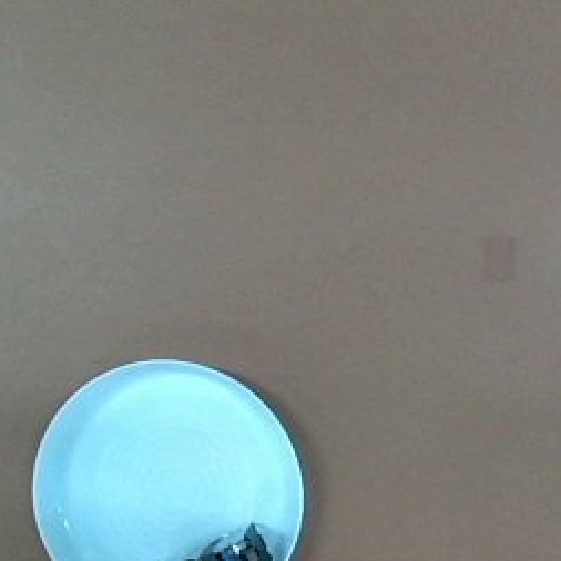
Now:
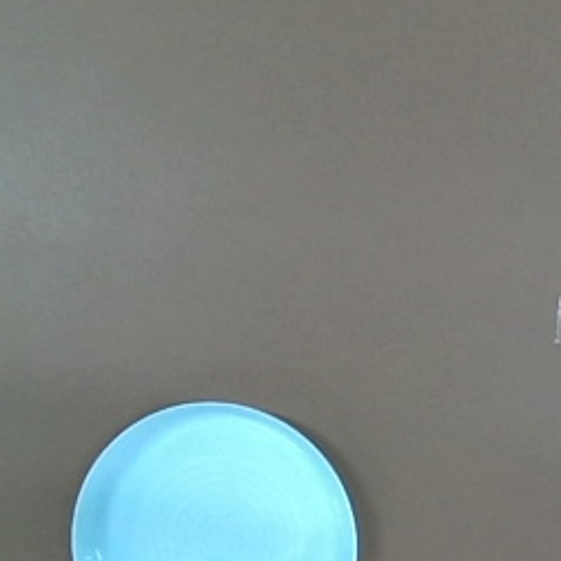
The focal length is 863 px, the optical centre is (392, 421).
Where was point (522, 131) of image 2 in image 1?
[432, 82]
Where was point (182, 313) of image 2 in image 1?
[123, 279]
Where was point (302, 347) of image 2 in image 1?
[239, 302]
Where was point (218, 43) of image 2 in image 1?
[137, 17]
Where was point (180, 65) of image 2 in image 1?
[103, 41]
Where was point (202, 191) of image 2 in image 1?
[133, 160]
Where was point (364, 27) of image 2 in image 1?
out of view
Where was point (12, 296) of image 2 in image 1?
out of view
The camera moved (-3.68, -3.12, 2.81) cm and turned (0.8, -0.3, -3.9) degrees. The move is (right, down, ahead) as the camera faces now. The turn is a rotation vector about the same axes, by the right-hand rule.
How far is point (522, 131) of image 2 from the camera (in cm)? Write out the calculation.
In image 1: (432, 82)
Lens distortion: small
With the camera's turn undone = (432, 82) rotated by (-0.8, 0.3, 3.9) degrees = (459, 99)
Parallax in x = 459 - 522 = -63 px
Pixels from centre = 459 - 392 = 67 px
Depth = (focal length · move right - pixels from centre · move ahead) / parallax = (863 · (-3.68) - 67 · 2.81) / (-63) = (-3175.84 - 188.27) / (-63) = -3364.11 / (-63) = 53.4 cm
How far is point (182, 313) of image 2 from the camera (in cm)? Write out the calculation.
In image 1: (123, 279)
Lens distortion: small
With the camera's turn undone = (123, 279) rotated by (-0.8, 0.3, 3.9) degrees = (138, 274)
Parallax in x = 138 - 182 = -44 px
Pixels from centre = 138 - 392 = -254 px
Depth = (focal length · move right - pixels from centre · move ahead) / parallax = (863 · (-3.68) - (-254) · 2.81) / (-44) = (-3175.84 - (-713.74)) / (-44) = -2462.1 / (-44) = 56.0 cm
